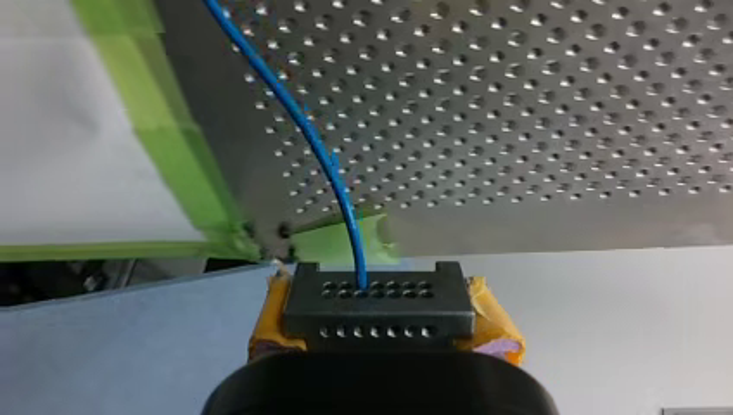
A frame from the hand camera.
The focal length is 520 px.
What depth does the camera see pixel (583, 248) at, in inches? 16.5 inches.
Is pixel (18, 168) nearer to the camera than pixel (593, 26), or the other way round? Pixel (593, 26).
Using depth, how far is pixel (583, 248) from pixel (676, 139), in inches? 4.6 inches.
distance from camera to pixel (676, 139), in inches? 13.0 inches.
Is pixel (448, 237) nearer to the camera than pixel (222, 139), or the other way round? Pixel (222, 139).
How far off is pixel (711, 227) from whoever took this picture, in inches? 15.5 inches.
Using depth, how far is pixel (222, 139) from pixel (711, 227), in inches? 14.3 inches.
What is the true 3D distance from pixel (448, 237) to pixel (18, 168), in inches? 12.9 inches.
